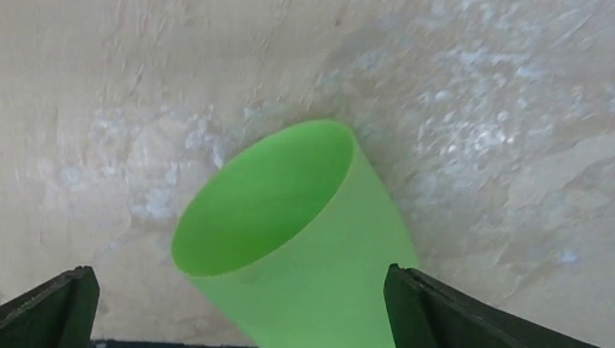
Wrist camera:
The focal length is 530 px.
(1) How far would I have to move to get from the surface at (518, 161) to the surface at (614, 136) in a straight line, in inches? Just the number.
Solution: 1.5
(2) please estimate depth for the surface at (26, 171)
[inches] Just the number.
Solution: 10.0
(3) camera to the surface at (262, 101) distance pls
[inches] Just the number.
Solution: 9.1
(4) Judging from the image, how far is the surface at (345, 154) from the surface at (26, 171), in inches? Just the number.
Solution: 6.4
